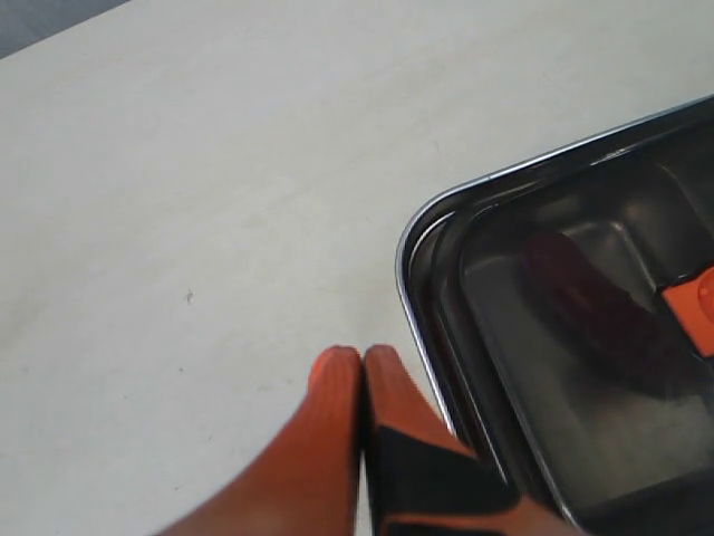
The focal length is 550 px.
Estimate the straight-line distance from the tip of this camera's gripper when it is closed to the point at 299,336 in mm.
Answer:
162

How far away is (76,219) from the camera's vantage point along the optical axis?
326mm

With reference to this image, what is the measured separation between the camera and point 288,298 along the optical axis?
0.941ft

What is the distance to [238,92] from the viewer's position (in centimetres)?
34.6

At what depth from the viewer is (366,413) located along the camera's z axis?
0.326ft

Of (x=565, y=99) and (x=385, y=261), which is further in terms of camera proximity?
(x=565, y=99)

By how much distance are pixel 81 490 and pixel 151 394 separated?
2.04 inches

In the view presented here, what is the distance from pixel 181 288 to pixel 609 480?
0.224m

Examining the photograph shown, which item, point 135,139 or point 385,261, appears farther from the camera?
point 135,139

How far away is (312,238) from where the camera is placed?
299 mm

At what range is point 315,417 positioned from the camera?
0.086 m

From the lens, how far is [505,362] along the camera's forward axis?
25.8cm

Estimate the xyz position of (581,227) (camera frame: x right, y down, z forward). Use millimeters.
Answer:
(113, -8, 277)

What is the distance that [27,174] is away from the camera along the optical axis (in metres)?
0.345

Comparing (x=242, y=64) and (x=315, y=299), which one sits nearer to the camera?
(x=315, y=299)

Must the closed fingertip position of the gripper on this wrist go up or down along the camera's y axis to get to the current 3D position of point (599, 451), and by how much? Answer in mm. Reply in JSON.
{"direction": "down", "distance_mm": 58}

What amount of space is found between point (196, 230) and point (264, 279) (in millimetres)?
52

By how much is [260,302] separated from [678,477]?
0.204 meters

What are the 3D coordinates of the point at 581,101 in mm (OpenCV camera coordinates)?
(126, -79, 308)

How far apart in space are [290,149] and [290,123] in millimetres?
18

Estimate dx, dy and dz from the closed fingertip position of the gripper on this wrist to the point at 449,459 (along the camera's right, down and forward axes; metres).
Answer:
(0.011, -0.002, -0.045)

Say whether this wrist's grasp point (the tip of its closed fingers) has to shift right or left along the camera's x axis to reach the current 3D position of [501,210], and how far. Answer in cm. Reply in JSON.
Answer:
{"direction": "right", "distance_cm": 6.7}

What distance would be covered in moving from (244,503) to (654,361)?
231 mm

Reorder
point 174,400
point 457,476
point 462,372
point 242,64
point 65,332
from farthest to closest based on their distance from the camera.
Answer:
point 242,64 > point 65,332 > point 174,400 > point 462,372 > point 457,476

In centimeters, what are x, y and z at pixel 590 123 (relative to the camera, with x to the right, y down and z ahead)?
(12.8, -6.5, 30.2)

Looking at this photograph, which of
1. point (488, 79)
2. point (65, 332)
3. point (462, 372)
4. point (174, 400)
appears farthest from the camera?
point (488, 79)

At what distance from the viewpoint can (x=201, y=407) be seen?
271mm
